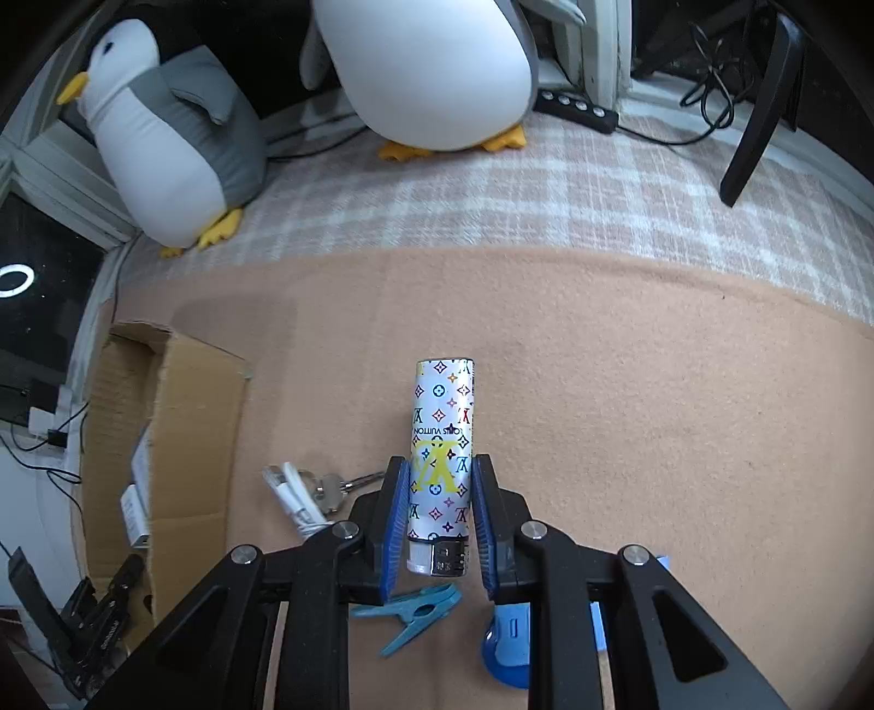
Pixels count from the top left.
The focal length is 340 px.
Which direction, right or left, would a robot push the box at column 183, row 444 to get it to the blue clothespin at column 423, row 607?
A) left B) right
B
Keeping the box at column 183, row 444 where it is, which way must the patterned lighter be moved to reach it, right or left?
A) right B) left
B
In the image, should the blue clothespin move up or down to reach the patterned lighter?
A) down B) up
B
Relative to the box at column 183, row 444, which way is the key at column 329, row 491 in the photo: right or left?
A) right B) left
A
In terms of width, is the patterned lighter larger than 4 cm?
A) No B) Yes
A
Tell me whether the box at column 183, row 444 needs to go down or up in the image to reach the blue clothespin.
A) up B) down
B
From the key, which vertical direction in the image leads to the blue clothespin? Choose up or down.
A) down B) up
A
